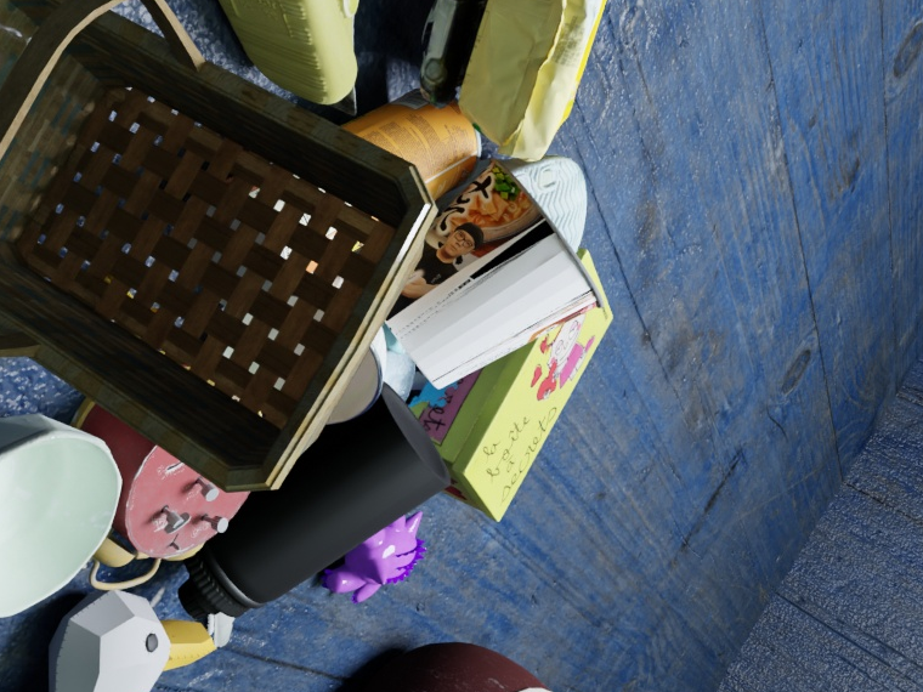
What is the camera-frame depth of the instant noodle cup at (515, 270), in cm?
75.1
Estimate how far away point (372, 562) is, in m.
0.95
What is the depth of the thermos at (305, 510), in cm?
77.6
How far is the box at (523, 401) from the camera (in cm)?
95.5
